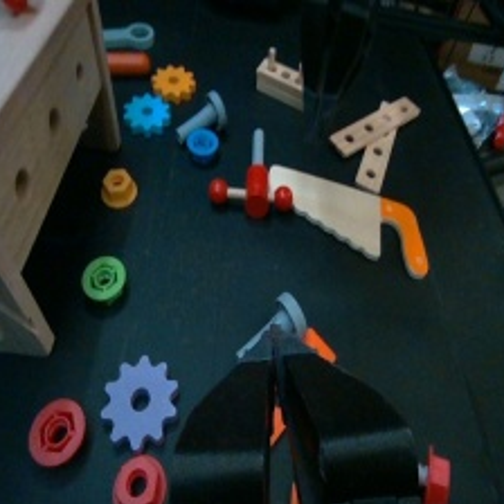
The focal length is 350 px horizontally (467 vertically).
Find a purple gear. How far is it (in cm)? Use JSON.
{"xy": [140, 406], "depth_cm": 28.5}
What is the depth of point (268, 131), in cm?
46.3
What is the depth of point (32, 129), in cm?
26.5
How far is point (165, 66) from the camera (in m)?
0.506
